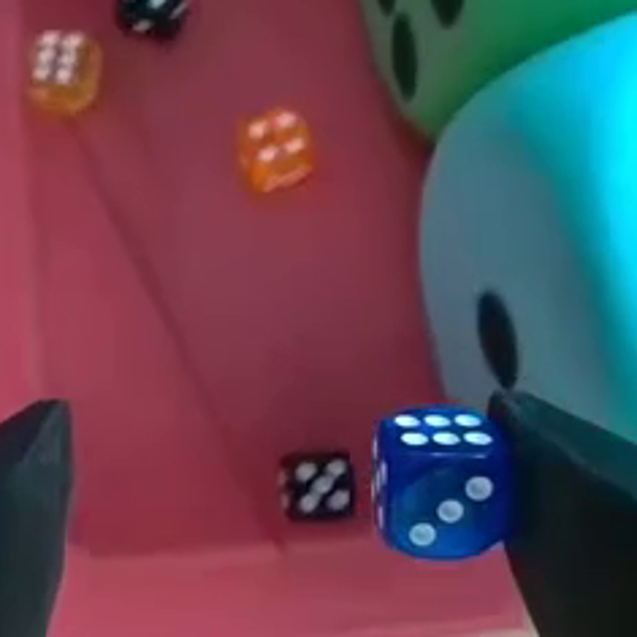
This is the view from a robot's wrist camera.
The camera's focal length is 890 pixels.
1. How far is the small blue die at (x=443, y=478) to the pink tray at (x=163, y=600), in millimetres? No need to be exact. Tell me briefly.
Close to 99 mm.
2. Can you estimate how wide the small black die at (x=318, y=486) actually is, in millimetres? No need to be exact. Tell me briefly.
Just about 14 mm.
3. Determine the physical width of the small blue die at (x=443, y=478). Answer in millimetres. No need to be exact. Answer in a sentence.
I'd estimate 16 mm.
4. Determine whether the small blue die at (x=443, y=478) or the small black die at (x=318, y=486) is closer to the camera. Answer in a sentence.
The small blue die sits closer.
